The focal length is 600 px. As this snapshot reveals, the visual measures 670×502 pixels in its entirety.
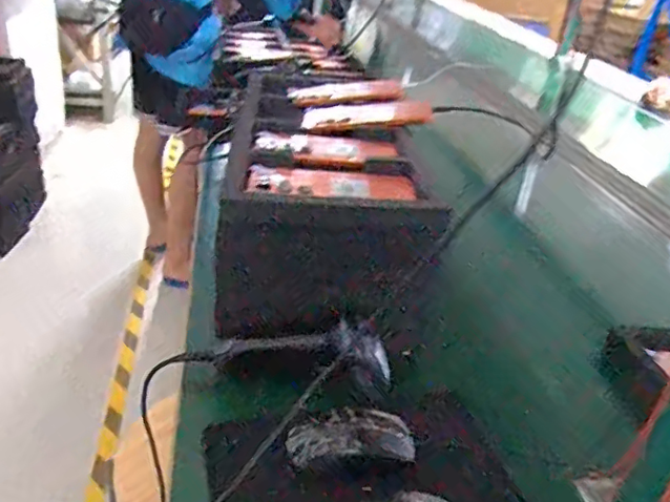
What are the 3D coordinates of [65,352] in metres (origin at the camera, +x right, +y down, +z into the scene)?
(-0.741, 0.279, 1.640)

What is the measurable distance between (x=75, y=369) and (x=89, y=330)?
143 millimetres

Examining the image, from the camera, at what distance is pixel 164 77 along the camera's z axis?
1687 mm

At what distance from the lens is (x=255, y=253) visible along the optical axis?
58.0cm

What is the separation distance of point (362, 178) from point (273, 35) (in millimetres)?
1494

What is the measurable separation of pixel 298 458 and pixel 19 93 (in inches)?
75.24

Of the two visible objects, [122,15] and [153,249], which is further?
[153,249]

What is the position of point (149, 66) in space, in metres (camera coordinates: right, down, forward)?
(-0.517, -0.514, 1.663)

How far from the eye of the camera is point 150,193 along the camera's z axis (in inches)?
77.29

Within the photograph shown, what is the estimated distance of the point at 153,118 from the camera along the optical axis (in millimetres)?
1748

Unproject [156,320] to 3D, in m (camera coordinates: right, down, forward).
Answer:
(-0.514, 0.202, 1.723)

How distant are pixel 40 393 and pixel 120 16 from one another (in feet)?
3.326

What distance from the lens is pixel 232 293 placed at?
0.587m

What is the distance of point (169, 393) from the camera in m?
0.583

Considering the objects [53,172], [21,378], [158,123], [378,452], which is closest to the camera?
[378,452]

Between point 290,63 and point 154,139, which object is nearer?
point 290,63

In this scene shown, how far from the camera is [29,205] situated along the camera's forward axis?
214.7 cm

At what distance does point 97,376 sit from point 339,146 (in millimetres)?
1113

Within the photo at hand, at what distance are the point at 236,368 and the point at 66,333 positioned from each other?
131.0 centimetres

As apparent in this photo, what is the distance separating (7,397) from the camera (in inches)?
59.58

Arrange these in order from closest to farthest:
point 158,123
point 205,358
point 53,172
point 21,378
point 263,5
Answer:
point 205,358, point 21,378, point 158,123, point 263,5, point 53,172

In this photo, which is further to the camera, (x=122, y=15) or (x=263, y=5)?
(x=263, y=5)

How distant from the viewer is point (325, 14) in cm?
190.9
